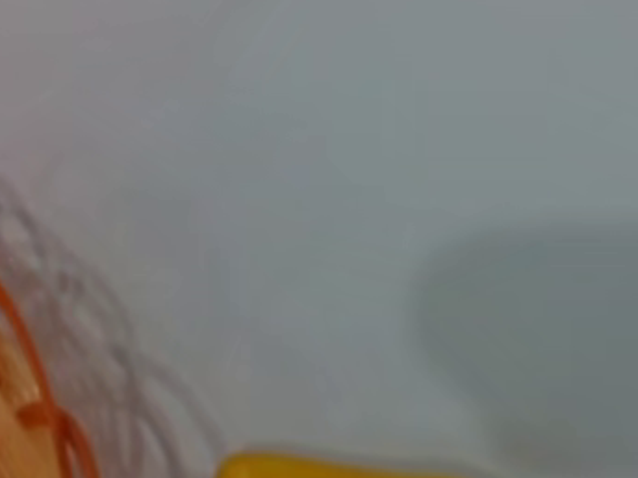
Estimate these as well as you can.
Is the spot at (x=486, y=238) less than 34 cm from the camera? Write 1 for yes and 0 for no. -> 1
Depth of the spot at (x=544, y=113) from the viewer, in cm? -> about 25 cm
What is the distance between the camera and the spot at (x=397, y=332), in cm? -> about 23 cm
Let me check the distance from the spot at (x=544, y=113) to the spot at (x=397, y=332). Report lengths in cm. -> about 6 cm
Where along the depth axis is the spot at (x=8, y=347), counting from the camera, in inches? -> about 9 in
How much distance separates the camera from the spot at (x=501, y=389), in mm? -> about 226 mm
